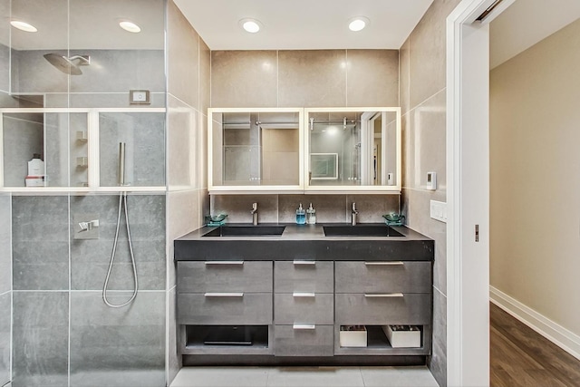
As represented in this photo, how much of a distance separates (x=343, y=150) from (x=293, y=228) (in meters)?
0.76

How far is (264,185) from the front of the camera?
2.21 m

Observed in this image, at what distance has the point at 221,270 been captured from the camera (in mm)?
1733

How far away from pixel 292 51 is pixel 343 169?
1.12m

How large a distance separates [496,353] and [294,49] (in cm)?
284

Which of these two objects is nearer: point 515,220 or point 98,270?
point 98,270

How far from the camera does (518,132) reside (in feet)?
8.05

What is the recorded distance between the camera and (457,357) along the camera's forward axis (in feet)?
4.75

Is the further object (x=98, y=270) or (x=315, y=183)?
(x=315, y=183)

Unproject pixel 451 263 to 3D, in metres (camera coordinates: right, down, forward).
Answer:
(0.89, 0.38, 1.47)

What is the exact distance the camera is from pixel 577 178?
197cm

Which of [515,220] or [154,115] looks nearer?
[154,115]

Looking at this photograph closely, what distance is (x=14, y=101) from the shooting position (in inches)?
60.9

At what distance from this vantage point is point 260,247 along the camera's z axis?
5.66 ft

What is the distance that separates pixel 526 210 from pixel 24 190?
3760 mm

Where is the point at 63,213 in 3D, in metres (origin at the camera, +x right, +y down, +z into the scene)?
(-1.37, 0.12, 1.62)

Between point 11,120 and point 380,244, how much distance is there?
2.32 m

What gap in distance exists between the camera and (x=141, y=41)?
5.36ft

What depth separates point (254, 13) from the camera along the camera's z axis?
1.82m

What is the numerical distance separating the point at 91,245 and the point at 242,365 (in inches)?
50.0

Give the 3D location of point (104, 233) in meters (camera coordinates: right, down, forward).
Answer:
(-1.14, 0.24, 1.64)
